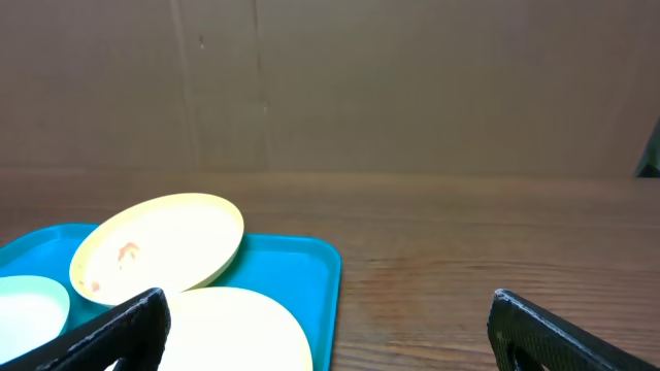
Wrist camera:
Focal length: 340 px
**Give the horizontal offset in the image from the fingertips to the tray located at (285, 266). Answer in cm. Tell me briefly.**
Something like 5.0 centimeters to the left.

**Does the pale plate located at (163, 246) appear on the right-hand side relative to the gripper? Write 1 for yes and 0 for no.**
0

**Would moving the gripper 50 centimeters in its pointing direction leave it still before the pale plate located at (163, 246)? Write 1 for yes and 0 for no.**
0

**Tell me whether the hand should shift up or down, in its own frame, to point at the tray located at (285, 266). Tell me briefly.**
Shift down.

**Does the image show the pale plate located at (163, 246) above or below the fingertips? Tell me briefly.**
In the image, the pale plate located at (163, 246) is above the fingertips.

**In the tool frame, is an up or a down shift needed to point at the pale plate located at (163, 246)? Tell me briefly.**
It's down in the gripper's frame.

